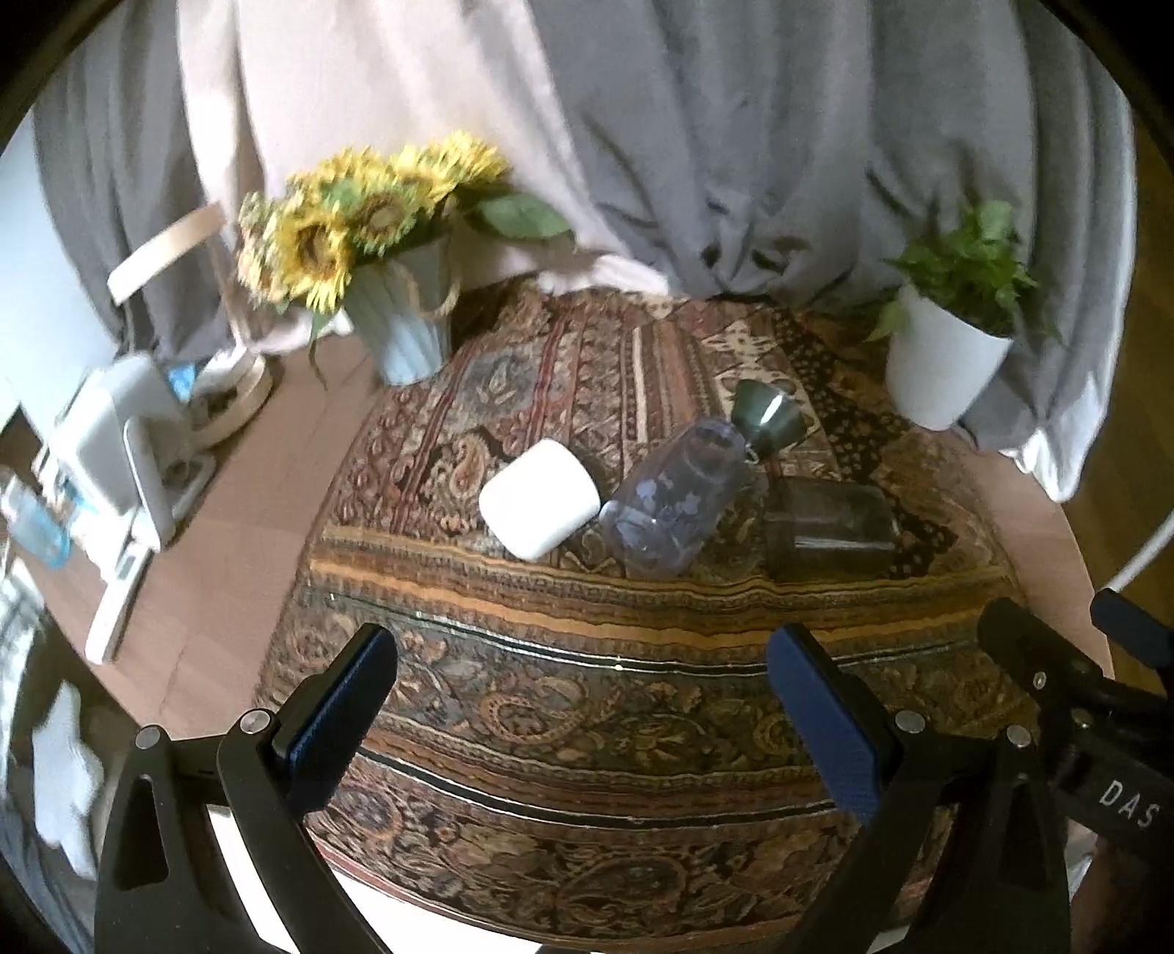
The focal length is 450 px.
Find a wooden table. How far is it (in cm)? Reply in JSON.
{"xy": [243, 527], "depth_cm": 36.2}
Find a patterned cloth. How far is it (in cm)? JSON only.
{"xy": [587, 704], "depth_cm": 25.9}
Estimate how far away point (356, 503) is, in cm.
37.2
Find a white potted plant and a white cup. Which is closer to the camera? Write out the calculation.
White potted plant: at (948, 367), depth ≈ 33.6 cm
White cup: at (537, 498), depth ≈ 29.8 cm
Compare the depths: 29.8 < 33.6
Closer: white cup
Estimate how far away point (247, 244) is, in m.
0.28
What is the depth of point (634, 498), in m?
0.28
